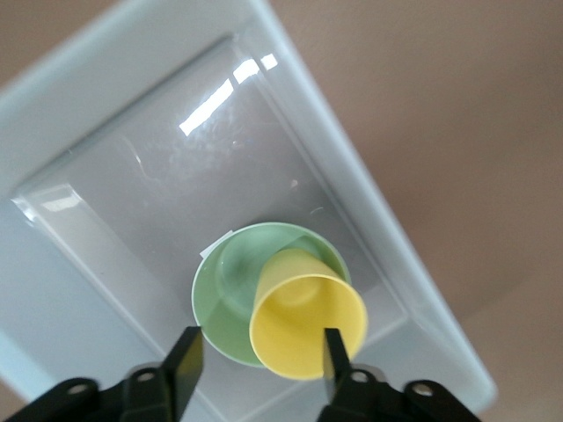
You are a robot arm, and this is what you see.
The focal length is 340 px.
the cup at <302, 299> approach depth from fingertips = 13 cm
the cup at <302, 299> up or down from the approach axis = down
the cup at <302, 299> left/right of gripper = right
